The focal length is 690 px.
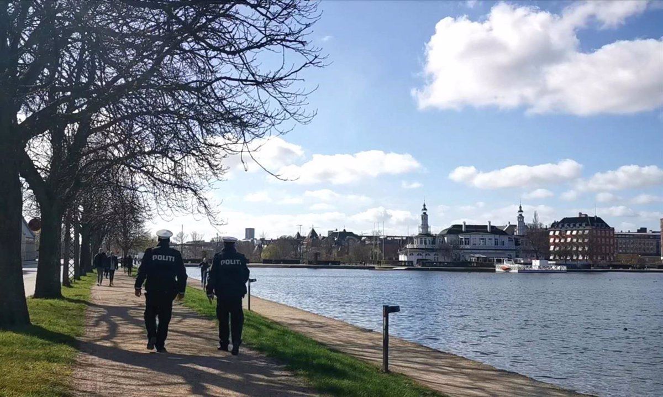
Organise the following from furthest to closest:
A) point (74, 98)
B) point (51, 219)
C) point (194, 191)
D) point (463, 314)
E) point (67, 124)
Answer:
point (463, 314) > point (51, 219) > point (194, 191) > point (67, 124) > point (74, 98)

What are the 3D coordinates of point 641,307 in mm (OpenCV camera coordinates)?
(20229, 7115, 45188)

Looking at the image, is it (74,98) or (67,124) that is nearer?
(74,98)

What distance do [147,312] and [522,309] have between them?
33.3 m

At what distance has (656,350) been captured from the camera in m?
24.3

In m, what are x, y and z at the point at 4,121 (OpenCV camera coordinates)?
(-5.92, -1.40, 12.55)

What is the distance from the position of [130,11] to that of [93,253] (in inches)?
2019

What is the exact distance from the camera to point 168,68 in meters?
12.8

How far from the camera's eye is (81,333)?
1402 centimetres

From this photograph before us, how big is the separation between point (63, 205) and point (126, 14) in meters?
13.6

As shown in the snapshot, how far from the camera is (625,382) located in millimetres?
18125

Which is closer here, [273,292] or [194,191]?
[194,191]

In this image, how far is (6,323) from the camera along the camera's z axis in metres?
13.2

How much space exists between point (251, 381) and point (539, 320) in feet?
88.6

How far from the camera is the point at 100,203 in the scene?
28562mm

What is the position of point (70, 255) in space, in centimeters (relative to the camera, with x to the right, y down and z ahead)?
(-1773, 389, 4716)

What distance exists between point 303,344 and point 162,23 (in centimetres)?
789

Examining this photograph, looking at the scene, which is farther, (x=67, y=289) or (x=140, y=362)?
(x=67, y=289)

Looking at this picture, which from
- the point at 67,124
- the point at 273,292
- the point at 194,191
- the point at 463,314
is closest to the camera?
the point at 67,124

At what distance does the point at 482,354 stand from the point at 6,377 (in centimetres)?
1602

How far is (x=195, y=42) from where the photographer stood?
11516mm

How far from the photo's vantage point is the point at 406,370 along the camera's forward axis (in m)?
15.4

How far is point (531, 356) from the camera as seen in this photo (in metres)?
21.8
